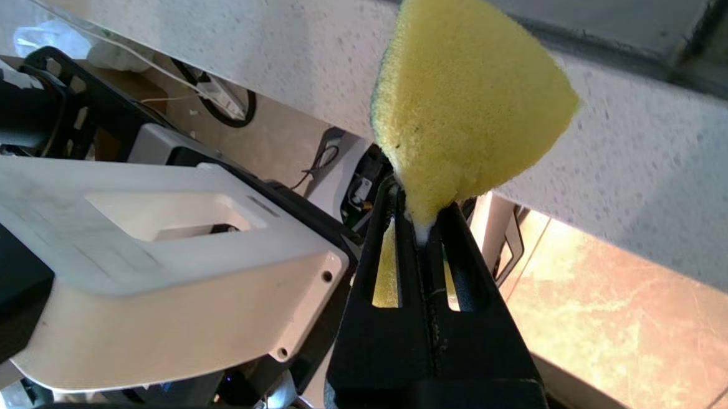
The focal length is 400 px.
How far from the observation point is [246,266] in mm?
280

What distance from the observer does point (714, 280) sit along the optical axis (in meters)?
0.24

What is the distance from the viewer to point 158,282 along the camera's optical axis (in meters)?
0.21

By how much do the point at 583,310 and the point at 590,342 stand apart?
0.319 ft

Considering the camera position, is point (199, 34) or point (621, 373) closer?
point (199, 34)

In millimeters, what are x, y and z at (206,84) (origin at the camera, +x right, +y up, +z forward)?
(-580, 442, 1495)

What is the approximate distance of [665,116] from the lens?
0.738ft

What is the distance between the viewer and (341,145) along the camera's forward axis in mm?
1094

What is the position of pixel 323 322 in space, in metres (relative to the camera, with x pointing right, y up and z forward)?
(-0.041, -0.120, 0.410)

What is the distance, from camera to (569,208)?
0.26 metres

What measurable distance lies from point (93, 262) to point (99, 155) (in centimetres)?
36.8

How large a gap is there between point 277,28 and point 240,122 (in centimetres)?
126.8

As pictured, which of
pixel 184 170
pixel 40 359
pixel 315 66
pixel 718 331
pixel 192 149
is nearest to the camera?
pixel 40 359

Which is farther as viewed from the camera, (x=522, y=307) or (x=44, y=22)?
(x=44, y=22)

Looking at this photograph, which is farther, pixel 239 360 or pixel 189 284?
pixel 239 360

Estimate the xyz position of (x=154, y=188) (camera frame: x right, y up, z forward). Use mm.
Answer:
(-163, 12, 317)

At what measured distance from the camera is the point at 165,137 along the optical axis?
453 millimetres

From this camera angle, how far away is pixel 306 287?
0.39 metres

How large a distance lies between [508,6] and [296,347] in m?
0.42

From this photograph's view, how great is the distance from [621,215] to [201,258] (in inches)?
10.56

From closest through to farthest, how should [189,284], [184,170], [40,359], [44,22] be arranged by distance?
[40,359] → [189,284] → [184,170] → [44,22]

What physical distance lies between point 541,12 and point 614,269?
94.7 centimetres

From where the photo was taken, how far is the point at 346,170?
110.8 centimetres
